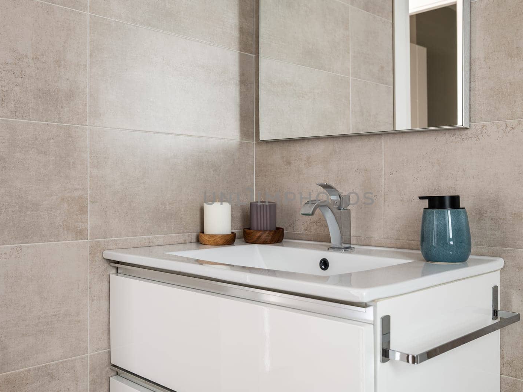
**Question:** The wooden candle holder located at (263,236) vs the spot at pixel (1,104): is the first one nearer the camera? Reply YES or NO.
**Answer:** NO.

**Question:** When you look at this picture and think about how far things are from the camera, which would you say is nearer, the spot at pixel (382,35) or the spot at pixel (452,304)?
**Answer:** The spot at pixel (452,304).

**Question:** Quick one: depth of the teal ceramic soap dispenser, in centimetres?
**Answer:** 129 cm.

**Question:** distance camera the spot at pixel (79,283)
[centimetres]
**Answer:** 150 cm.

